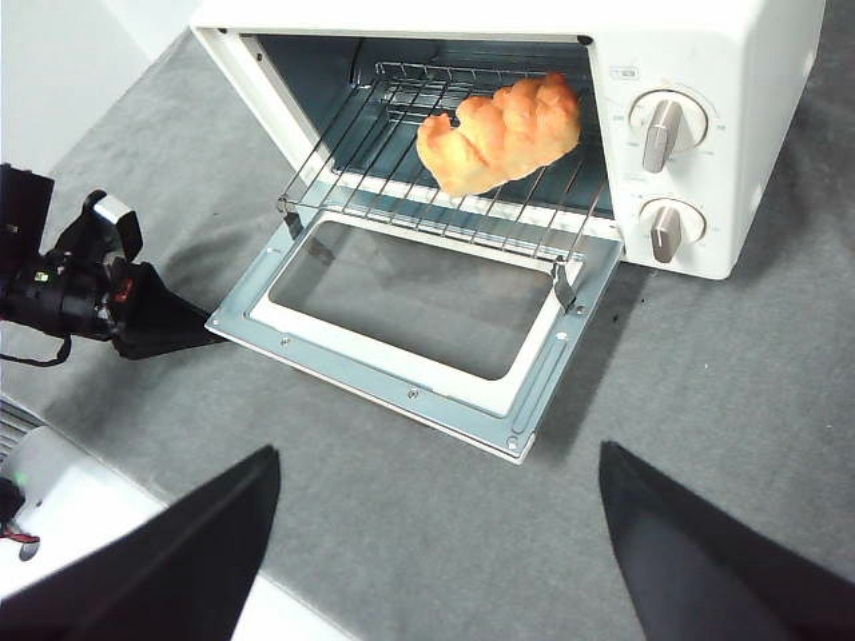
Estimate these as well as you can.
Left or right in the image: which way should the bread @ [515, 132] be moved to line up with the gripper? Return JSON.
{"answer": "left"}
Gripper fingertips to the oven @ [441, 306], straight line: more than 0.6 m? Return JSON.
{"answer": false}
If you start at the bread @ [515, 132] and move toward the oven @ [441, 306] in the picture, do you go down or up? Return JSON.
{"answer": "down"}
